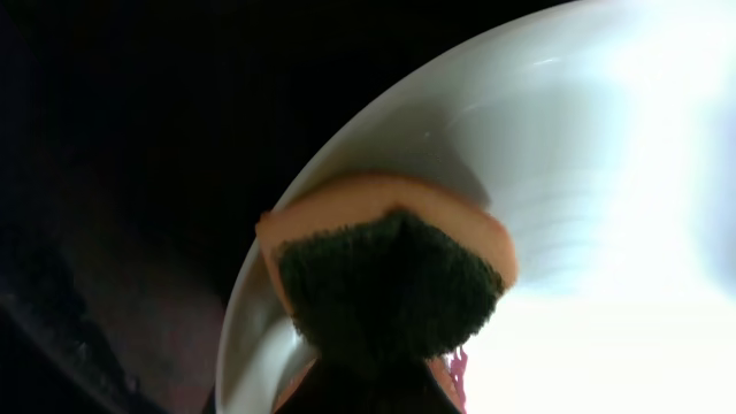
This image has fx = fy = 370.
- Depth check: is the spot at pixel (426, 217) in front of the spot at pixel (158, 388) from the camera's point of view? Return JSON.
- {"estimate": true}
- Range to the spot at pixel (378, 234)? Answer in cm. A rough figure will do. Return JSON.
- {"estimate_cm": 7}
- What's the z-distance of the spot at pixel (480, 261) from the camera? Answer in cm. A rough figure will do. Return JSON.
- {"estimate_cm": 8}
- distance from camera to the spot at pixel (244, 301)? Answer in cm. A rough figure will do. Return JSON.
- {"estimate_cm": 8}
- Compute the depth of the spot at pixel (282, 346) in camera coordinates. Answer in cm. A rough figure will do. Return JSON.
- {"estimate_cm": 9}
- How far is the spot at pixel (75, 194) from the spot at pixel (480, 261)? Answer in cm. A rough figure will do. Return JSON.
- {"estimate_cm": 10}
